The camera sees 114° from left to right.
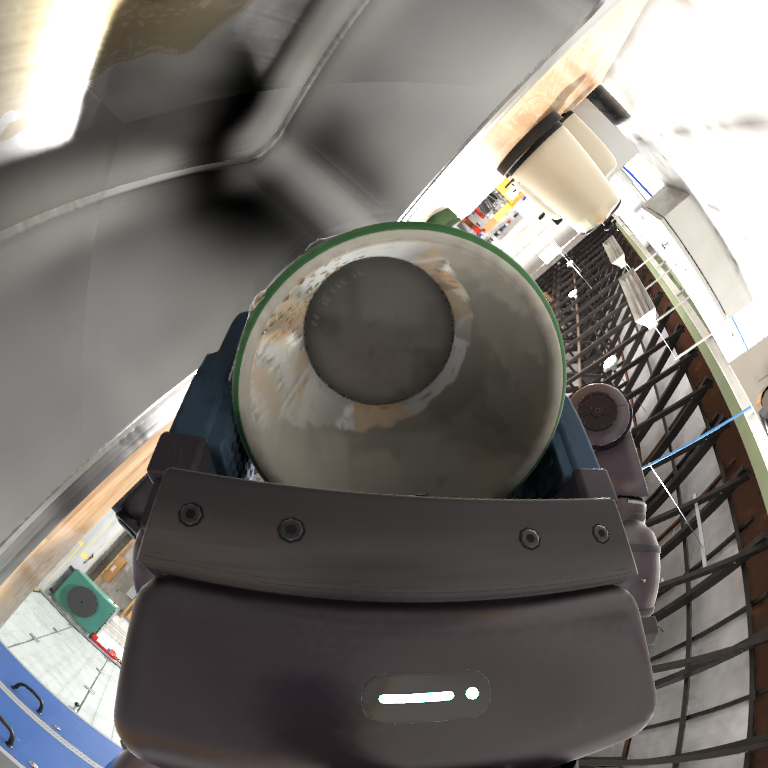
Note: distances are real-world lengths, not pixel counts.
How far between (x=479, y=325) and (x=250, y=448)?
0.296 ft

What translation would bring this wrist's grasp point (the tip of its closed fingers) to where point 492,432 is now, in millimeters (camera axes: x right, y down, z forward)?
(32, 19, -16)

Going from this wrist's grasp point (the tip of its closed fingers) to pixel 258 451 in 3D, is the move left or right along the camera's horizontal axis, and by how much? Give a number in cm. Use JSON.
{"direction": "left", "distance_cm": 3.0}

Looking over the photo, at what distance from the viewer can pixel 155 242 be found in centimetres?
23.7

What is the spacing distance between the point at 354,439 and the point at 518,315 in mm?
76

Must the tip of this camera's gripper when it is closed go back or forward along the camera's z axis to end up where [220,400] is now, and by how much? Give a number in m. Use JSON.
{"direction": "back", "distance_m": 0.047}

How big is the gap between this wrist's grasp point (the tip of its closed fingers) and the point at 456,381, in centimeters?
3.9

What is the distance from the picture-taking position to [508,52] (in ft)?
0.766

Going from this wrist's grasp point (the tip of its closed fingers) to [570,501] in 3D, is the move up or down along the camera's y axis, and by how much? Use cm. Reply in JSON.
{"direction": "down", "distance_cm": 2.9}

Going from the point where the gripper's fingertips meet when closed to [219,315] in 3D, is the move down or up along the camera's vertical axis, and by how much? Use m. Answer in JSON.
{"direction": "up", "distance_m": 0.043}

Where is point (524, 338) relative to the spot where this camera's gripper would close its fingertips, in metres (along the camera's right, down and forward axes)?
(0.037, -0.008, -0.033)

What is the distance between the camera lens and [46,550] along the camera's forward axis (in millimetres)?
162

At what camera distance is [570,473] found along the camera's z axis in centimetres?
8.7

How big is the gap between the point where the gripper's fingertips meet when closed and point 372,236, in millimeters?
64

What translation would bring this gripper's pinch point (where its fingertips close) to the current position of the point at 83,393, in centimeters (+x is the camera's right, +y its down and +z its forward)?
(-16.6, 1.0, 3.5)

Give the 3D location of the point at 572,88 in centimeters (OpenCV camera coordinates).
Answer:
(33.1, -51.8, 47.6)

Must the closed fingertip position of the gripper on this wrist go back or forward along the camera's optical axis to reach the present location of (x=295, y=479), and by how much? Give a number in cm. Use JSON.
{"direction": "back", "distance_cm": 3.5}

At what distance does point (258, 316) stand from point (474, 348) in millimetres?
93

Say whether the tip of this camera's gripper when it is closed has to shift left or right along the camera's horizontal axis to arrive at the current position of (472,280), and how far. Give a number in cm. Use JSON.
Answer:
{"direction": "right", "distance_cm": 2.5}

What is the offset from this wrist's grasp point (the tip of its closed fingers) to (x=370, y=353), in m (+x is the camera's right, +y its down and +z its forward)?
(-0.007, -0.009, 0.040)
